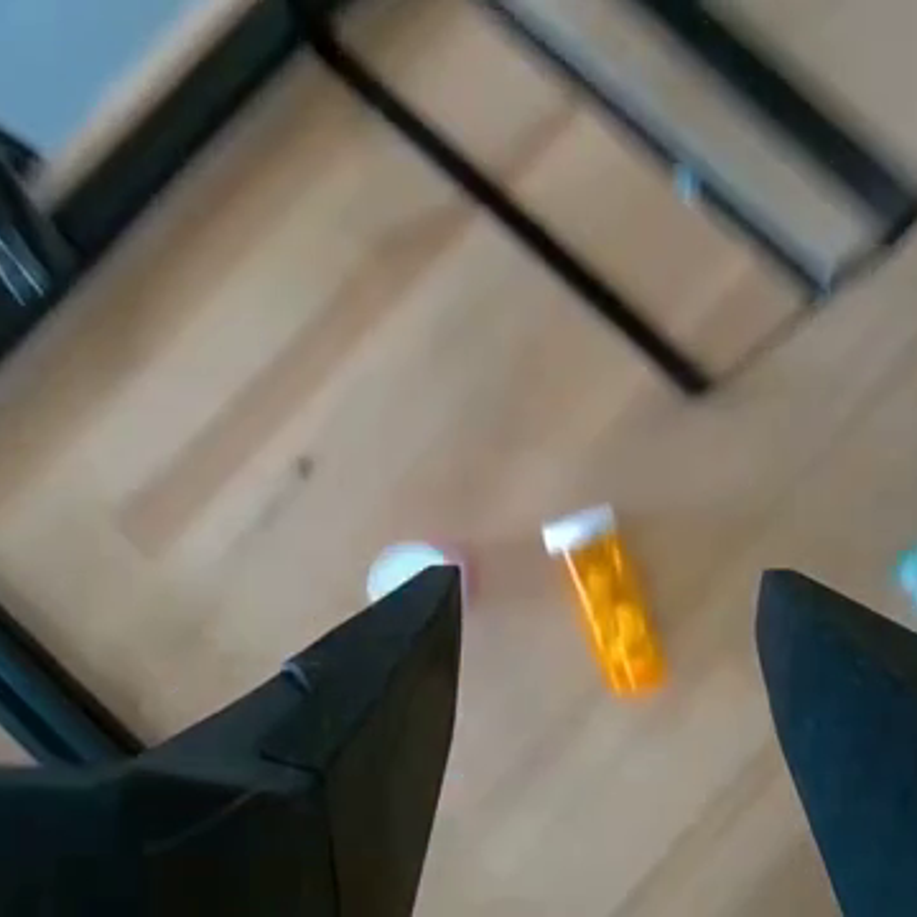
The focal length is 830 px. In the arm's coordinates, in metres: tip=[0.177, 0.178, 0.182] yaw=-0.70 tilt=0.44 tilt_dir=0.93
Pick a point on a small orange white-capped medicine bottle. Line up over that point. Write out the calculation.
Small orange white-capped medicine bottle: at (607, 604)
Where the gripper would land: (594, 565)
Offset right in the picture ≈ 0.004 m
Offset up in the picture ≈ -0.015 m
Picture right, in the arm's axes = (cos(yaw), sin(yaw)) = (cos(-0.70), sin(-0.70)) = (0.765, -0.644)
Picture up, in the arm's axes = (-sin(yaw), cos(yaw)) = (0.644, 0.765)
Move = offset right × picture right + offset up × picture up = 0.004 × (0.765, -0.644) + (-0.015) × (0.644, 0.765) = (-0.007, -0.014) m
New position = tip + move = (0.177, 0.178) + (-0.007, -0.014) = (0.170, 0.164) m
Distance to move = √((-0.007)² + (-0.014)²) = 0.016 m
Lined up before moving (within 0.02 m)? 0.016 < 0.02, so yes
